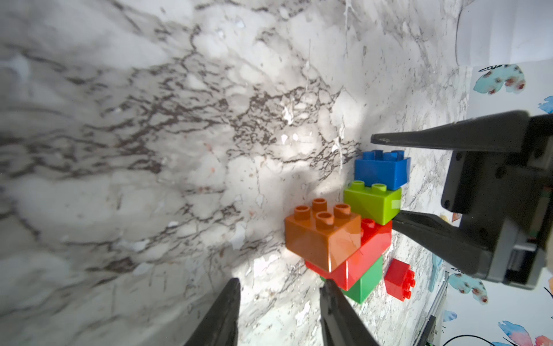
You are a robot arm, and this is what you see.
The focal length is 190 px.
If you had to point to where the blue brick at (x=381, y=167) is, would you point left or right of centre? -> right
Moving the lime green brick at (x=375, y=202) away from the photo's centre by pushing: which side is the pusher on, left or right? -> left
Viewing this photo on a small screen that starts at the top and scrolls down, which of the orange brick at (x=323, y=236) or the blue brick at (x=381, y=167) comes into view last? -> the orange brick
For a loop over y counting up from 0 in top-left-origin pixel coordinates, which is reached first, the blue brick at (x=381, y=167) or the orange brick at (x=323, y=236)? -> the blue brick
If the rule is 'grab the orange brick at (x=323, y=236) unless it is closer to the camera than the lime green brick at (x=375, y=202)', should the orange brick at (x=323, y=236) be grabbed? -> no
Raising the minimum range of a depth filter until one of the orange brick at (x=323, y=236) or the lime green brick at (x=375, y=202) is dropped, which goes first? -> the orange brick
